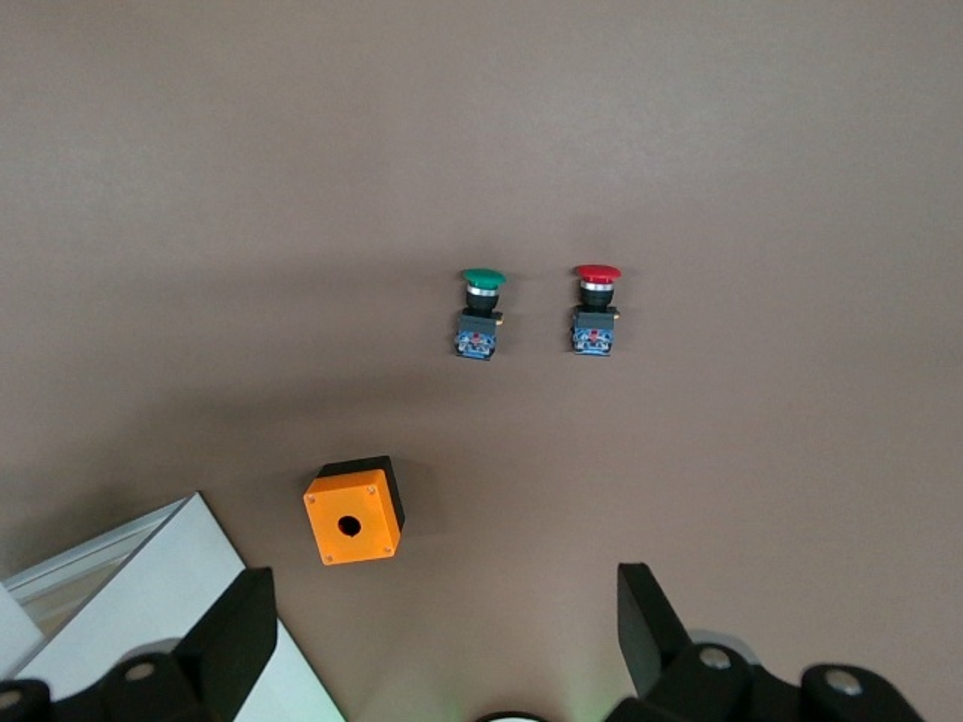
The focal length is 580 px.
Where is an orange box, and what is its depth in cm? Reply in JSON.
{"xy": [352, 503], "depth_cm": 54.2}
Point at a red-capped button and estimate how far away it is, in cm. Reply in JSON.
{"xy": [593, 274], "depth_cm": 50.7}
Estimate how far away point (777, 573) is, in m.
0.615
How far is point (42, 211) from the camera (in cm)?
54.0
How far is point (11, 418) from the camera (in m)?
0.601
